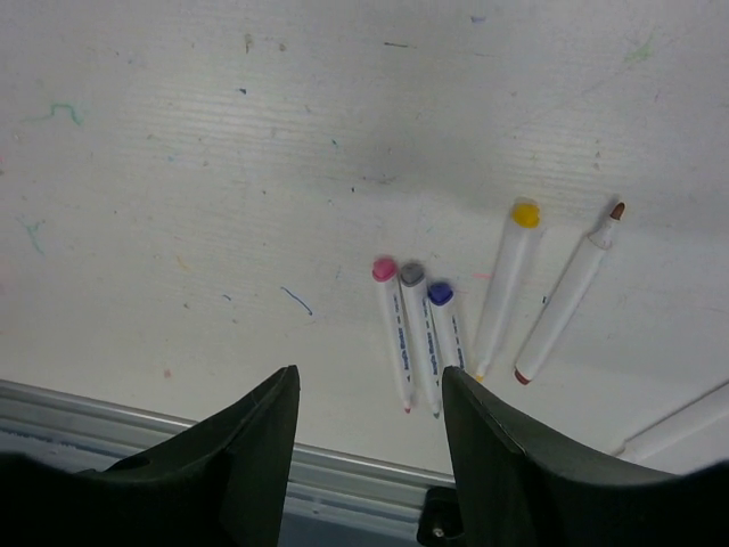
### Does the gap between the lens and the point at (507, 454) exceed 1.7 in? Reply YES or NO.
YES

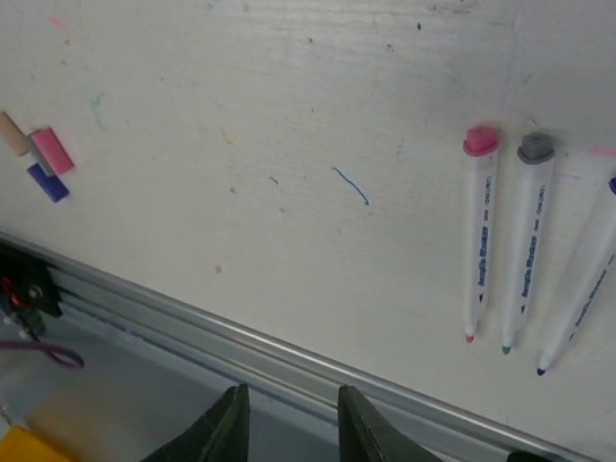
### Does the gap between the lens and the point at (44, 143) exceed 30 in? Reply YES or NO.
NO

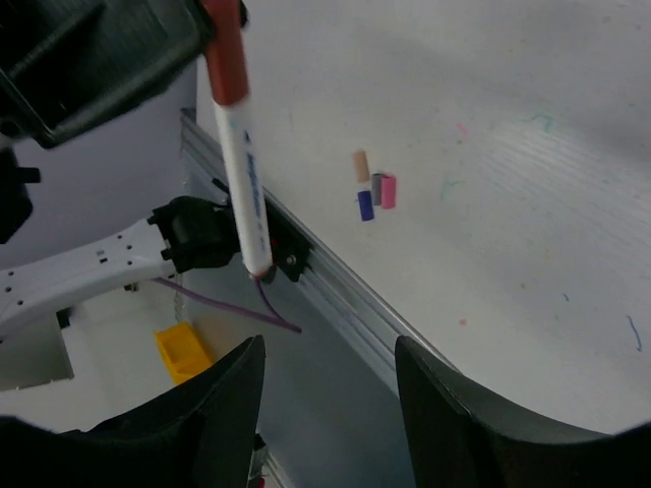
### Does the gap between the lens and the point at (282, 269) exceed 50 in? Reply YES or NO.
NO

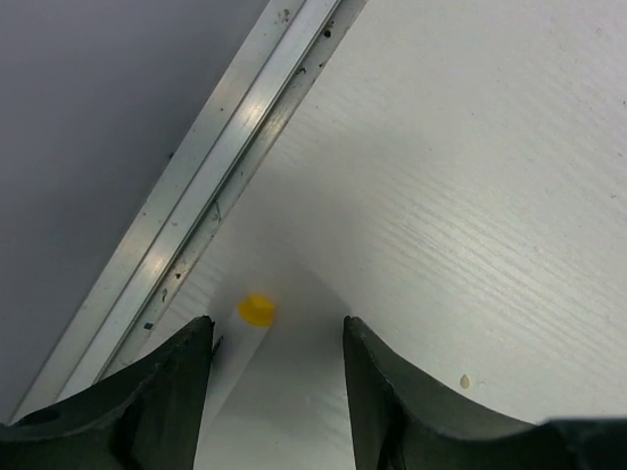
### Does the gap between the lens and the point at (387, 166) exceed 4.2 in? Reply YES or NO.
YES

